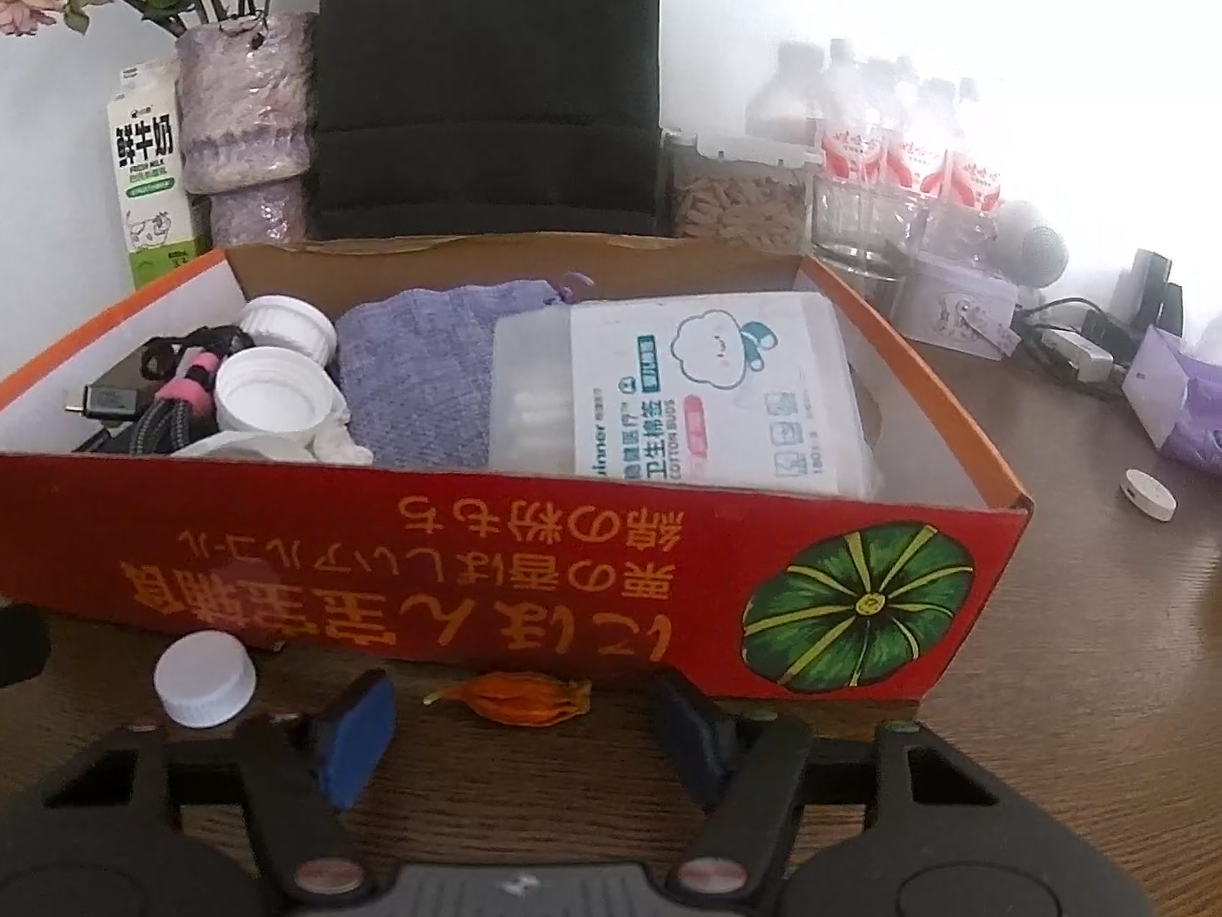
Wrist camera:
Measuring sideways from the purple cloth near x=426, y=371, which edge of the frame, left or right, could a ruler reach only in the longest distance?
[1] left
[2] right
[2]

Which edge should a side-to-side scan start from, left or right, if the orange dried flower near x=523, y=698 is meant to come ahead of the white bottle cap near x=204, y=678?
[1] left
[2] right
[2]

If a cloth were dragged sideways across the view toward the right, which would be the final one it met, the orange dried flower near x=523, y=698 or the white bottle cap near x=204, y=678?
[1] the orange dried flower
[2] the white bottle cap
[1]

